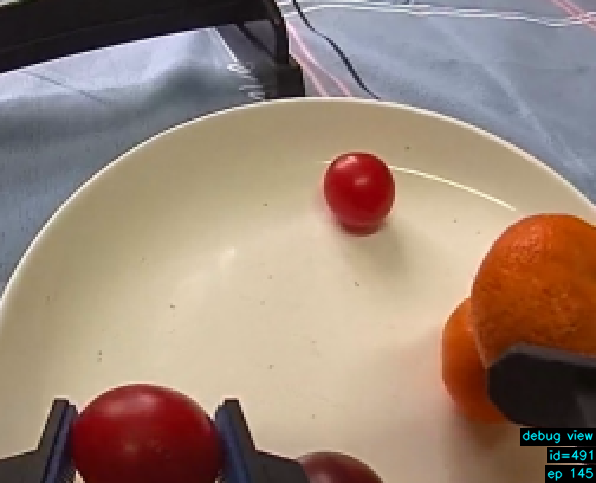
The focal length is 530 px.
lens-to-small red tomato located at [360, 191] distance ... 20.8 centimetres
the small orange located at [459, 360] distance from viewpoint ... 15.8 centimetres
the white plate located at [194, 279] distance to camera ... 19.6 centimetres
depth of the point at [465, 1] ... 44.4 centimetres
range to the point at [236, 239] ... 21.1 centimetres
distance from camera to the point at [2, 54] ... 25.6 centimetres
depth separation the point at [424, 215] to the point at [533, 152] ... 6.2 centimetres
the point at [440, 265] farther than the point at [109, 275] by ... 3.6 centimetres
